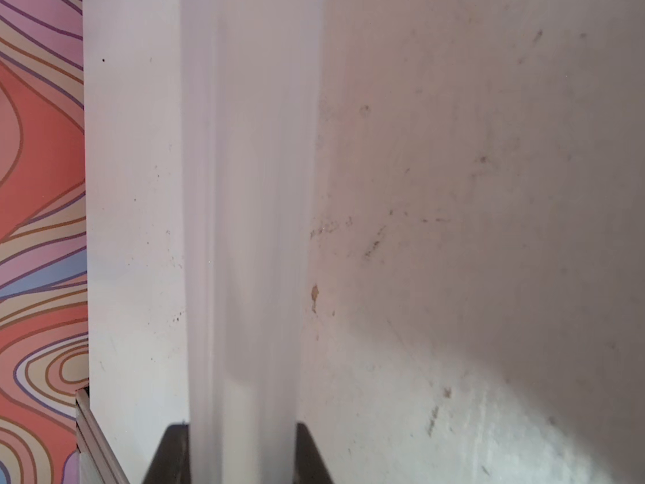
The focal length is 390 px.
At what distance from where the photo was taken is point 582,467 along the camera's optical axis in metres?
0.110

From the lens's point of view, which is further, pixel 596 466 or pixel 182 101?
pixel 182 101

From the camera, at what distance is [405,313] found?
0.444 ft

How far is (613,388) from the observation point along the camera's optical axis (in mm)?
105

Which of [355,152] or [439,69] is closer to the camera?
[439,69]

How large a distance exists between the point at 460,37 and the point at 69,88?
0.426 meters

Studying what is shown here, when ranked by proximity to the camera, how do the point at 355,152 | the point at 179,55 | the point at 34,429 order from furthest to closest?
the point at 34,429
the point at 179,55
the point at 355,152

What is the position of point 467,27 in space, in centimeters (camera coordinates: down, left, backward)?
(-5.6, -3.9, -11.6)

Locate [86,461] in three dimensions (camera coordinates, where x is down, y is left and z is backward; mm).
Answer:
(249, 286, -429)

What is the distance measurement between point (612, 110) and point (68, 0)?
47.9 cm

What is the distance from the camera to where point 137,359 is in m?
0.302

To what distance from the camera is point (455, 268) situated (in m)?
0.124

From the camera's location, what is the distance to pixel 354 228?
14.5 cm

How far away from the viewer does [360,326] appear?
0.147 m

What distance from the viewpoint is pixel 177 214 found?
0.236m

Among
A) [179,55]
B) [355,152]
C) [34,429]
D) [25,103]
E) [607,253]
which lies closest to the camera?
[607,253]

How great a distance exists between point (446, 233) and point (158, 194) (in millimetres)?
201

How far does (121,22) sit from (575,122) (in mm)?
306

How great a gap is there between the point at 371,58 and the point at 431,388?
0.335 feet

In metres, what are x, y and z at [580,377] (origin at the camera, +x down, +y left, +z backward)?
(0.030, -0.060, -0.108)

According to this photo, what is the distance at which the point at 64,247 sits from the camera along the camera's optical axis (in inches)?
15.92

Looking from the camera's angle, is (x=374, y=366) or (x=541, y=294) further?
(x=374, y=366)

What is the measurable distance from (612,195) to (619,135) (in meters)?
0.012
